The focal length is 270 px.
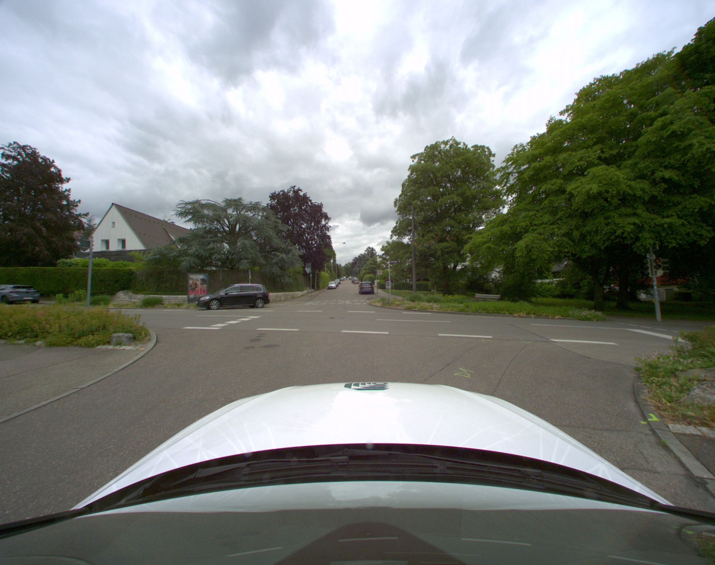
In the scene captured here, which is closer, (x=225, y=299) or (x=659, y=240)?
(x=659, y=240)

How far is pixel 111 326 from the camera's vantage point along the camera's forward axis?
7816mm

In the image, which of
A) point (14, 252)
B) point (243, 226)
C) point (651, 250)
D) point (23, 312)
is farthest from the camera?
point (14, 252)

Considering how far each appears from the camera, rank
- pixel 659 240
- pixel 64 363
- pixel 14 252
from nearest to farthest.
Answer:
pixel 64 363
pixel 659 240
pixel 14 252

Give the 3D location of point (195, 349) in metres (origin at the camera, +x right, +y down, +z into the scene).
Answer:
(-3.93, 1.60, 6.30)

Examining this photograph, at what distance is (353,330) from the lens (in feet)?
27.9

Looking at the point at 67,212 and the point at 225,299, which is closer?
the point at 225,299

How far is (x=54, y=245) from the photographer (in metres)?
36.3

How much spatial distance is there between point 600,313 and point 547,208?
6842mm

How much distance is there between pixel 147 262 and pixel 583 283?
4419cm

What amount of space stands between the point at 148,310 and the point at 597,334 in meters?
21.7

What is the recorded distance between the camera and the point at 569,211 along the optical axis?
1470 centimetres

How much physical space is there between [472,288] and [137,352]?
39285 mm

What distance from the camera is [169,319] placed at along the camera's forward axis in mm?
11760

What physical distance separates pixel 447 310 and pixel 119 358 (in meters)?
13.2

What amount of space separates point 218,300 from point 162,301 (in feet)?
18.9

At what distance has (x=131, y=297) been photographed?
2170 cm

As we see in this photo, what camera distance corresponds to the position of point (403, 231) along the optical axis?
99.9 feet

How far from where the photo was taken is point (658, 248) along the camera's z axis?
14.6m

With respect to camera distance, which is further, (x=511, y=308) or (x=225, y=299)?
(x=225, y=299)

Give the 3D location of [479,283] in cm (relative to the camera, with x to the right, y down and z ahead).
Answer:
(1425, 33, 3269)

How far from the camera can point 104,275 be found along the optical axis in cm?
2183

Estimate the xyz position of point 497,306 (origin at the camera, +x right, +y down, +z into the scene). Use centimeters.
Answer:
(701, 131, 1387)
